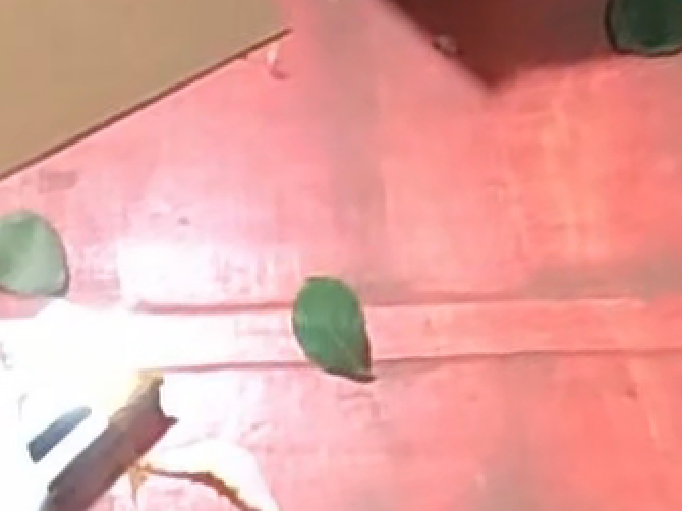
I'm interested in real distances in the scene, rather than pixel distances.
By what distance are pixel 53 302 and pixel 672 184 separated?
0.232 metres

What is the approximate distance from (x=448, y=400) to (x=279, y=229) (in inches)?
3.50

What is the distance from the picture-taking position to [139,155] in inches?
21.53

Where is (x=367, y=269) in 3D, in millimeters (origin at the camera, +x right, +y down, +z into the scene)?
(9, 5, 529)

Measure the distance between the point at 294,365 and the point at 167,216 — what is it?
0.246 ft

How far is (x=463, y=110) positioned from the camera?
56.1 centimetres

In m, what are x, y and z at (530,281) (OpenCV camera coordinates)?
(0.068, 0.010, 0.529)

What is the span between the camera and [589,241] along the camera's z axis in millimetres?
537

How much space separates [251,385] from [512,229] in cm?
11.4

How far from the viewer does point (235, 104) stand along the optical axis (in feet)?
1.835

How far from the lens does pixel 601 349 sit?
1.710 feet

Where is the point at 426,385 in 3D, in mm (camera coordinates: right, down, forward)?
(30, 46, 511)

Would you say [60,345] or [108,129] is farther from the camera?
[108,129]

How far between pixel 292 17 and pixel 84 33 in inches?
3.39

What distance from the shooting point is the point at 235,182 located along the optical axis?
542 millimetres

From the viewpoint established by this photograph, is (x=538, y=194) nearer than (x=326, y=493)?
No

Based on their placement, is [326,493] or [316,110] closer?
[326,493]

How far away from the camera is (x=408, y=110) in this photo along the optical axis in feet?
1.835

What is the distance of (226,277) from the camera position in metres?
0.522

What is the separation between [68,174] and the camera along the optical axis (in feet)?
1.770

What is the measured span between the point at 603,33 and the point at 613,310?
4.70 inches
